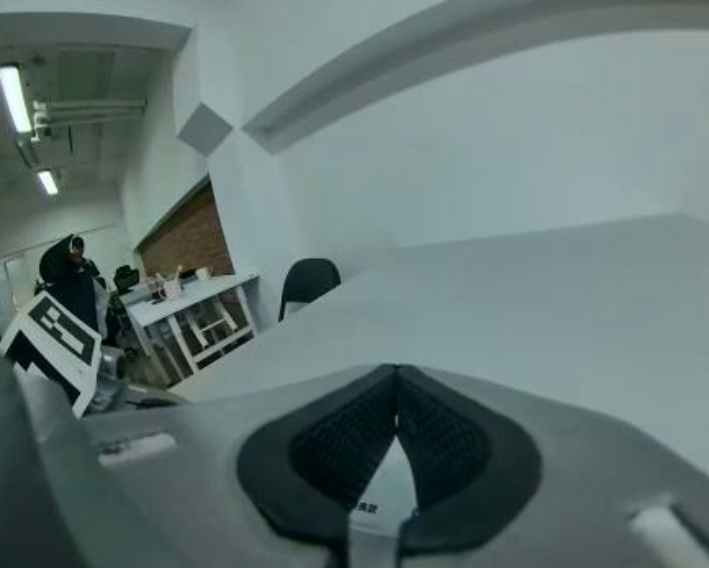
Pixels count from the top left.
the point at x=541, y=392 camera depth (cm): 18.4
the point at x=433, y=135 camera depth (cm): 67.3
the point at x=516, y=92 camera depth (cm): 47.0
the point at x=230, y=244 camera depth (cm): 136.7
